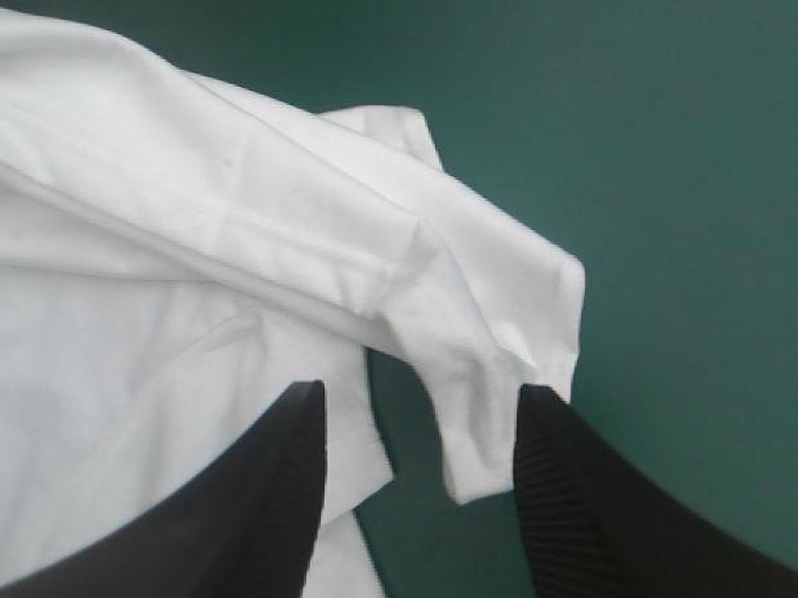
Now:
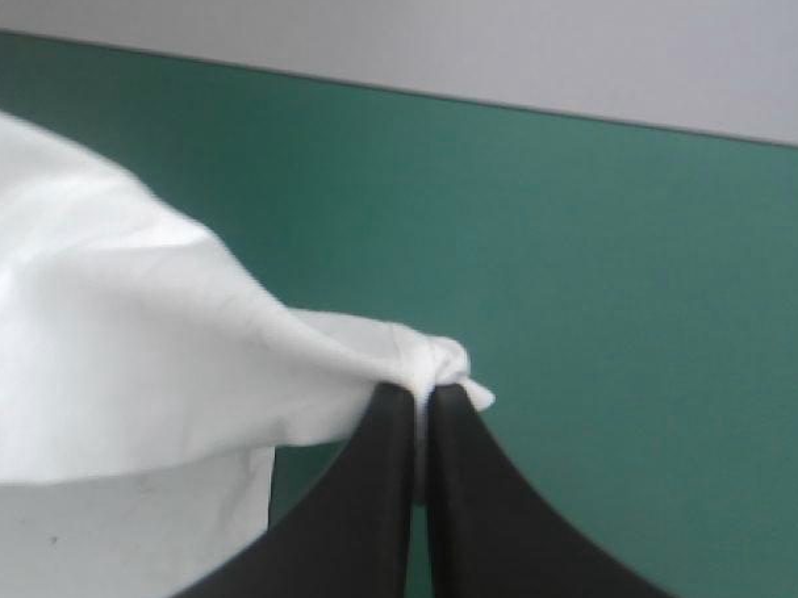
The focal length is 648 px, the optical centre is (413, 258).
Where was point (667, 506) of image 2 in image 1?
[789, 280]
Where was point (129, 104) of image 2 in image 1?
out of view
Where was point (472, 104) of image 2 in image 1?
out of view
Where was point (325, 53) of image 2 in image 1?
out of view
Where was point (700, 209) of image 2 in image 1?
out of view
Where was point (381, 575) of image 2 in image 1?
on the gripper
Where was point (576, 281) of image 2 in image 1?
[687, 0]
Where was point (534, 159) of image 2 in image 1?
out of view
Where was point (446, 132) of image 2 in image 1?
out of view
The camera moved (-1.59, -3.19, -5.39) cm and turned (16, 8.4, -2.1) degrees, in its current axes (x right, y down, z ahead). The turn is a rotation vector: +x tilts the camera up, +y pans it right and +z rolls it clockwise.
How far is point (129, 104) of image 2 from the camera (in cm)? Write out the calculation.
Match in image 1: out of view, so can't triangulate
Estimated depth: about 37.1 cm
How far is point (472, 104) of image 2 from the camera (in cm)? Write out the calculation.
Match in image 1: out of view, so can't triangulate
Estimated depth: about 37.1 cm
